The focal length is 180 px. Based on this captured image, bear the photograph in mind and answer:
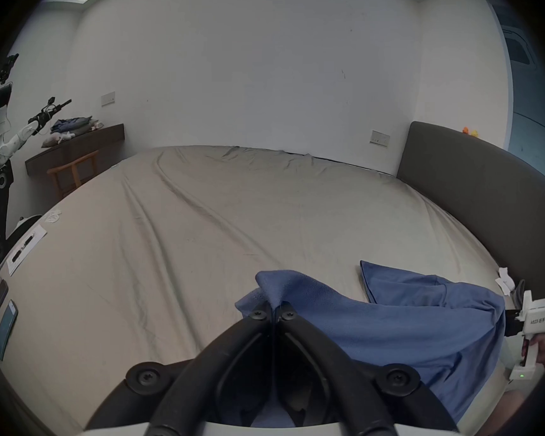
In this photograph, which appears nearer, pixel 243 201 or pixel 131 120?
pixel 243 201

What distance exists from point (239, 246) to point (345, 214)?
0.349 m

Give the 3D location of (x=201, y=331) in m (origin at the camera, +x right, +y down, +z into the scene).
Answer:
(-0.097, 0.154, 0.201)

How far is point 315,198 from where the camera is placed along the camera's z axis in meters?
0.606

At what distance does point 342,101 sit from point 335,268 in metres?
1.195

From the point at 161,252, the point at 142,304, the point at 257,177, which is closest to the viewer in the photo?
the point at 142,304

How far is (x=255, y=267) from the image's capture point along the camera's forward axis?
1.044 ft

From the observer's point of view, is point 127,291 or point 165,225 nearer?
point 127,291

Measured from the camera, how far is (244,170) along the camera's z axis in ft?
2.540

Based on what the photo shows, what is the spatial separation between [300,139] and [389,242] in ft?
3.201

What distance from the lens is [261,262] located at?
32.9 cm

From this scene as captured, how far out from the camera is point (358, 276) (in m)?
0.322

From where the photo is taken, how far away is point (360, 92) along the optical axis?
0.981 metres

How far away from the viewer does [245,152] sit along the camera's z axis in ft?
3.537

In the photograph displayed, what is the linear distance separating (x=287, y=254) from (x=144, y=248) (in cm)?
29.8

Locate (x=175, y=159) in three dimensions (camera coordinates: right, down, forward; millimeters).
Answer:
(-527, -324, 861)

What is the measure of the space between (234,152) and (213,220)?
733 millimetres

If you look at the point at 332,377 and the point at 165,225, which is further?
the point at 165,225

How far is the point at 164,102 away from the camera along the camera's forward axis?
3.166 feet

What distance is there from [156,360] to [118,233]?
32.3 cm

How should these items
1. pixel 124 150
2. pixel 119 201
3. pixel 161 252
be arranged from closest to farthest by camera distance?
pixel 161 252 < pixel 119 201 < pixel 124 150

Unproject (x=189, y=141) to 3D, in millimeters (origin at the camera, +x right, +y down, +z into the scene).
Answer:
(-596, -560, 1145)

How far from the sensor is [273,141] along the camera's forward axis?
1.185 metres
